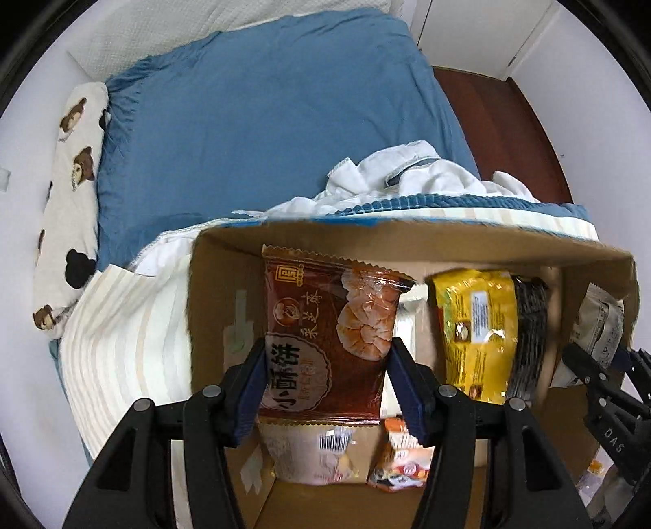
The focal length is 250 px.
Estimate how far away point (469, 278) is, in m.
0.18
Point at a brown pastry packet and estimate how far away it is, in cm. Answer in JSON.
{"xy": [326, 326], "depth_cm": 9.7}
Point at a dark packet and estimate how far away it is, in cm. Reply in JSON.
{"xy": [529, 334], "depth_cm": 15.2}
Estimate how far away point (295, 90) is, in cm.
52.3
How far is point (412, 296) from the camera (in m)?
0.19
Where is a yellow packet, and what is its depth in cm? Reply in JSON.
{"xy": [476, 322], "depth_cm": 16.6}
